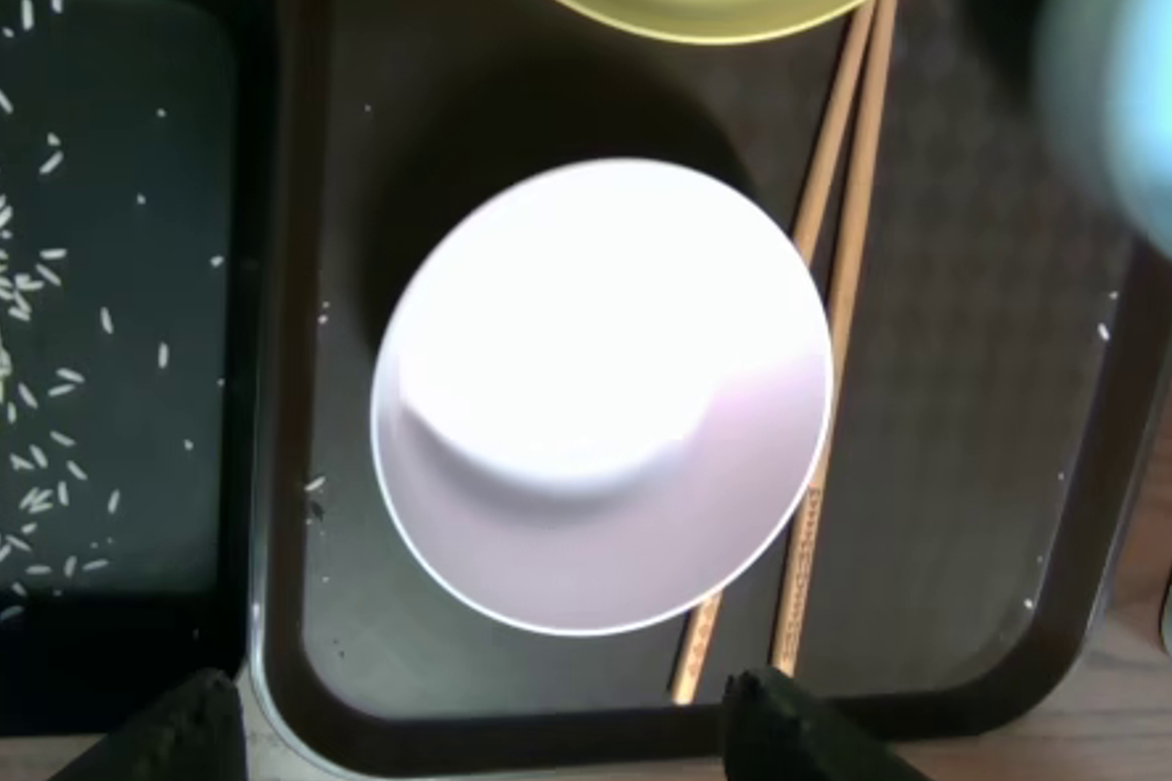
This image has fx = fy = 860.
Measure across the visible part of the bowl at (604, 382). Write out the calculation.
Actual size ≈ 12.3 cm
Edges: (601, 162), (601, 634)
Size in pixels = 634 - 162 = 472 px
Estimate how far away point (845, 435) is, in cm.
28.2
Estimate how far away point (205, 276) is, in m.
0.23
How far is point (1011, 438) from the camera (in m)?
0.30
